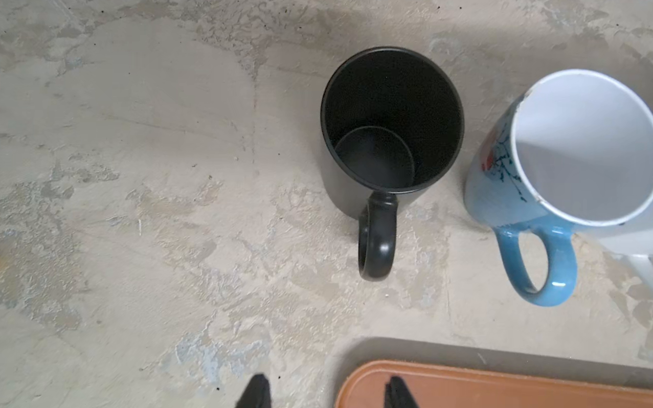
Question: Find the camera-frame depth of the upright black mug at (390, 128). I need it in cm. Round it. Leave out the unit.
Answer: 28

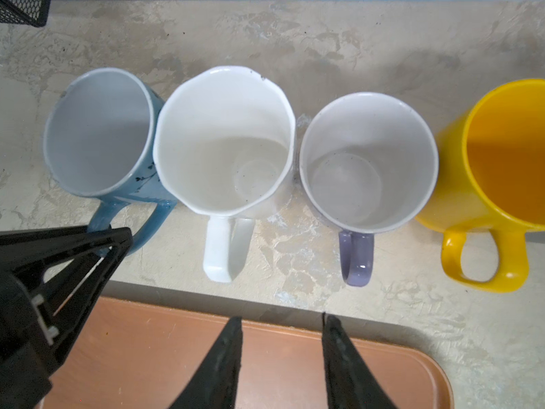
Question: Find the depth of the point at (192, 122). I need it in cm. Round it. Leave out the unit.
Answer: 15

